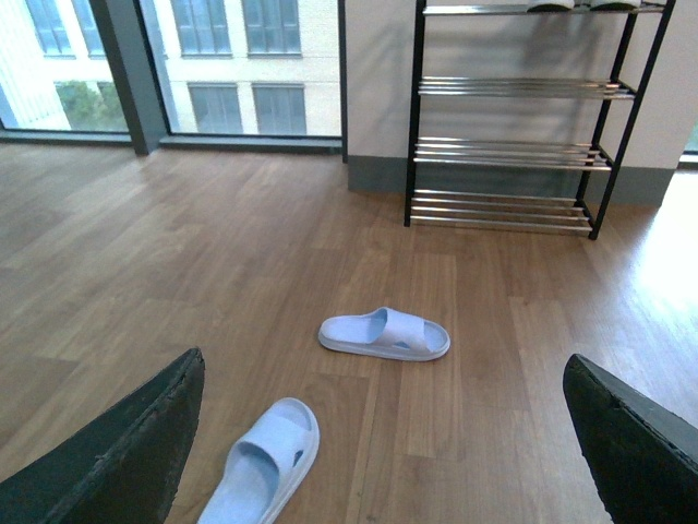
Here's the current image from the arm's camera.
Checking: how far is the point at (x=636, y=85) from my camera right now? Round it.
114cm
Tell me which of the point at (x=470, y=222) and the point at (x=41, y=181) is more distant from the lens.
the point at (x=41, y=181)
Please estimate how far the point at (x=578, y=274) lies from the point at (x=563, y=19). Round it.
64cm
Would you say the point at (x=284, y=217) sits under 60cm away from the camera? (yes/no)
no
